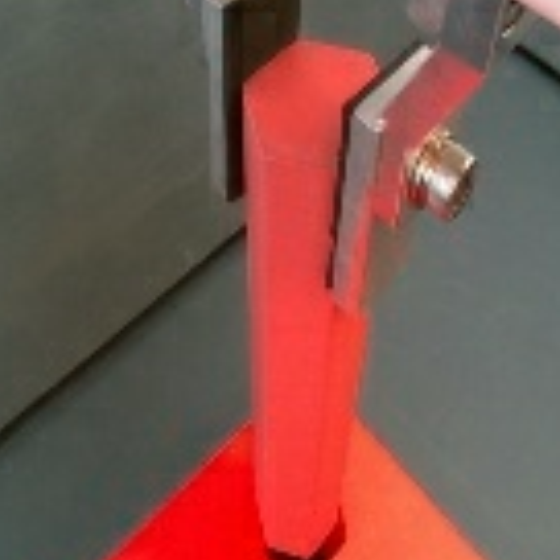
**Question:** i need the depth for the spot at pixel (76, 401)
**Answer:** 33.0 cm

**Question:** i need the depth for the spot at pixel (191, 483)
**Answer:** 25.6 cm

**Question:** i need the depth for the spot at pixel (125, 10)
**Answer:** 34.8 cm

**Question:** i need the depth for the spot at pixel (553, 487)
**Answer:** 31.5 cm

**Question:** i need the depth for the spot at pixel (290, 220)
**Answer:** 13.8 cm

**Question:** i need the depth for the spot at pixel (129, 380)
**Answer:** 33.8 cm

